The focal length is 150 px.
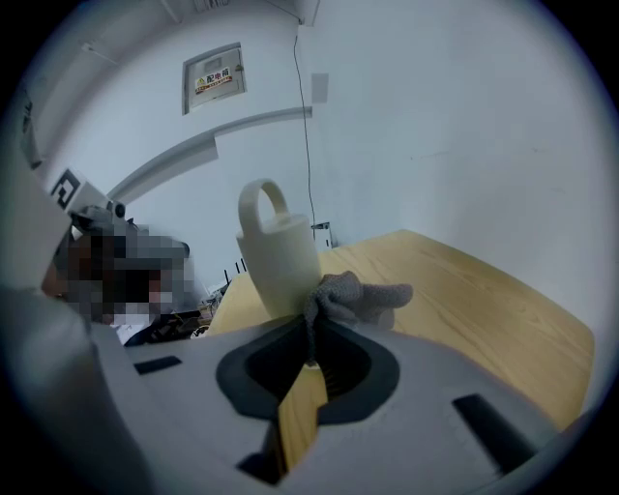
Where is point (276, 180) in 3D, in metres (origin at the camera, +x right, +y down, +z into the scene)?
(-0.228, -0.415, 0.901)

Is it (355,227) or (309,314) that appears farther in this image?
(355,227)

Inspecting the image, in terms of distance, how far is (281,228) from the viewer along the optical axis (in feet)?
0.298

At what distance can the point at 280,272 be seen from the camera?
9.7 centimetres

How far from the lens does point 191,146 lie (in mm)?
734

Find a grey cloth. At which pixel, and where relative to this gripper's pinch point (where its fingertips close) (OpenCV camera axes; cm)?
[353,295], offset (3.9, -1.4, -0.2)

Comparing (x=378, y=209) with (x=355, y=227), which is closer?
(x=378, y=209)

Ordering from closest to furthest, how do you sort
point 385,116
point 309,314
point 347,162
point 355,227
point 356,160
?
point 309,314 → point 385,116 → point 356,160 → point 347,162 → point 355,227

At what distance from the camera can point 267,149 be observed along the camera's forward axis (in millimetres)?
826

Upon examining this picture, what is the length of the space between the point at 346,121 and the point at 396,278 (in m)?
0.771

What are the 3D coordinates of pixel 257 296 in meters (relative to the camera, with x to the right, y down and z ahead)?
(-0.120, 0.120, 0.309)

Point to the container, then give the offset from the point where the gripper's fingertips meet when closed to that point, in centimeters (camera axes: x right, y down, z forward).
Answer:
[279,251], offset (-1.3, -4.8, -1.4)

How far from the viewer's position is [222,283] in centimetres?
103.1

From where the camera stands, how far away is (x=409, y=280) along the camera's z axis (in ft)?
0.819

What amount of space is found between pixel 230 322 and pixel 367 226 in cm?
72.6

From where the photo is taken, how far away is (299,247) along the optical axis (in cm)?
9.8

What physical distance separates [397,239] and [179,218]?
53.90 inches

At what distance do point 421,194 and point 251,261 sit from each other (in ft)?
1.592

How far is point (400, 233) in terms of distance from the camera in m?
0.456
